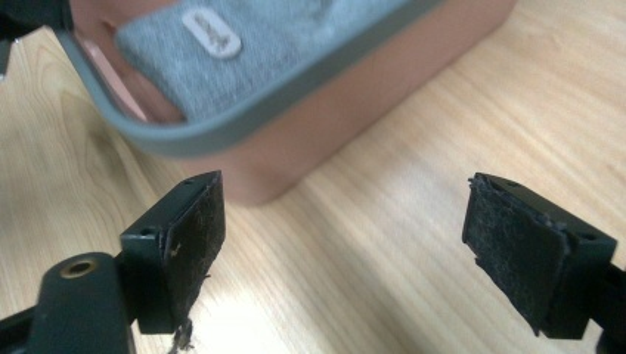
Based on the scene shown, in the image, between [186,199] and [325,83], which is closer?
[186,199]

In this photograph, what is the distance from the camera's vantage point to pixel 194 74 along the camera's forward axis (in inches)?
5.53

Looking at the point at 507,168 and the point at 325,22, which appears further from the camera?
the point at 507,168

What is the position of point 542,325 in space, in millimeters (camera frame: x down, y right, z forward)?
(31, 48, 67)

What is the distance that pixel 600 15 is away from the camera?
0.220 m

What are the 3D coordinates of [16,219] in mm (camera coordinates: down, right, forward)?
(27, -186, 200)

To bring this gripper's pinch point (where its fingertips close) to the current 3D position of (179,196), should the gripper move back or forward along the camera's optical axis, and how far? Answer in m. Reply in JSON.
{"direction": "back", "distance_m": 0.034}

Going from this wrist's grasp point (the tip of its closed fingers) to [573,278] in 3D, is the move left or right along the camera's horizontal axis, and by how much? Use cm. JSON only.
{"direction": "right", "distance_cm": 4.2}

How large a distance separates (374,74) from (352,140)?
5.3 centimetres

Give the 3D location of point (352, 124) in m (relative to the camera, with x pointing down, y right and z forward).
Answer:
(-0.029, 0.022, 0.179)

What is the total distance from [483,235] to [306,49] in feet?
0.368

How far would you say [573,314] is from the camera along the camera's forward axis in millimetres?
64

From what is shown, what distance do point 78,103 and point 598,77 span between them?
35.6cm

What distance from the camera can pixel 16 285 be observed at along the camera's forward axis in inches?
7.14

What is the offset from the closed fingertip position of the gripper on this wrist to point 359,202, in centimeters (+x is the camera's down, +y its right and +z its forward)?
(0.8, 1.8, 6.8)

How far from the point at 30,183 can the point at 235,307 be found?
168 mm

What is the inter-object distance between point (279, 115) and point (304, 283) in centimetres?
9.1

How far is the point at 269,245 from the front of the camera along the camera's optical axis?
0.176m

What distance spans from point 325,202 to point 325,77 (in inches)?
3.21

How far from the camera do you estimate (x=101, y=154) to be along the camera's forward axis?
0.710 feet

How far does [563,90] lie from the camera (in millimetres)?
197

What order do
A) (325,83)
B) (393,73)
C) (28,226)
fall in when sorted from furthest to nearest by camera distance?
(28,226) → (393,73) → (325,83)

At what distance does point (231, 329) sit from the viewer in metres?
0.159

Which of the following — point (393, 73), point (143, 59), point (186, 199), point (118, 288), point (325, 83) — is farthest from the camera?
point (393, 73)

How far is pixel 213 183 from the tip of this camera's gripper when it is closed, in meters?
0.043

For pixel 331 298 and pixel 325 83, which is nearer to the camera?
pixel 325 83

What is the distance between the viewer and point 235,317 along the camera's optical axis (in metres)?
0.161
